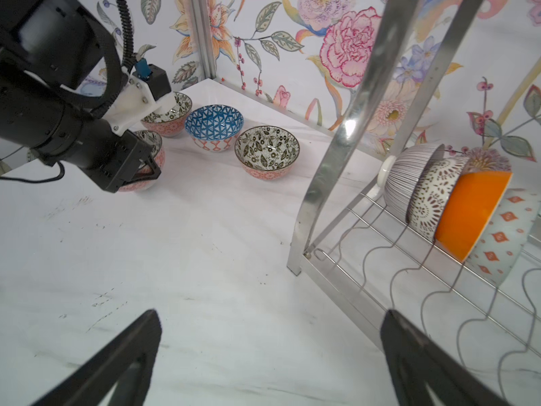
The z-distance from the camera to pixel 151,77 is 27 centimetres.
As far as I can tell, pixel 252,394 is 25 centimetres from the camera.
Seen from the camera, pixel 275,21 lies at a depth of 50 centimetres.
distance from pixel 173,68 to pixel 340,392 is roughly 76 centimetres
In the real scene, pixel 252,394 and pixel 32,321 are separated by 28 centimetres, point to point.
